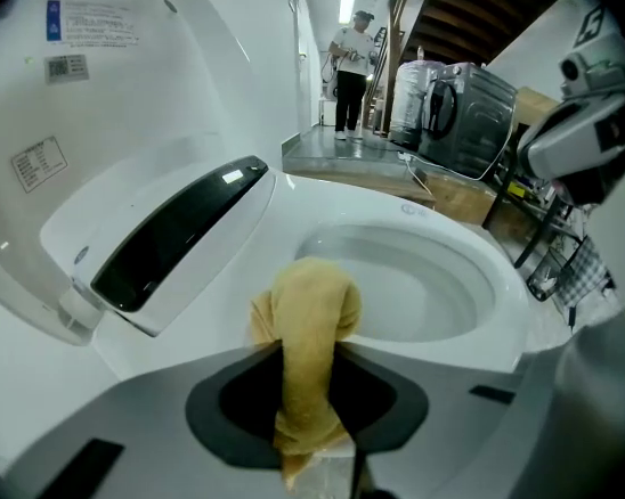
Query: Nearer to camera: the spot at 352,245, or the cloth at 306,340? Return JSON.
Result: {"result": "cloth at 306,340"}
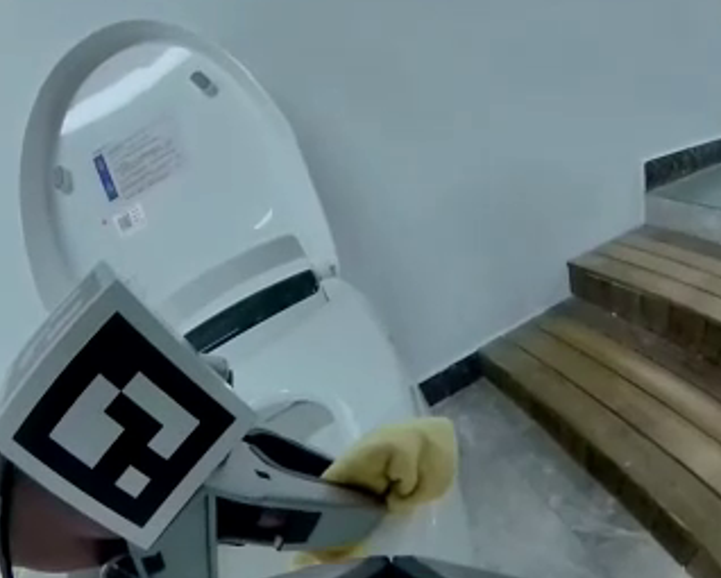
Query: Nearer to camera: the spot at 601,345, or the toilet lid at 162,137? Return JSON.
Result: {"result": "toilet lid at 162,137"}
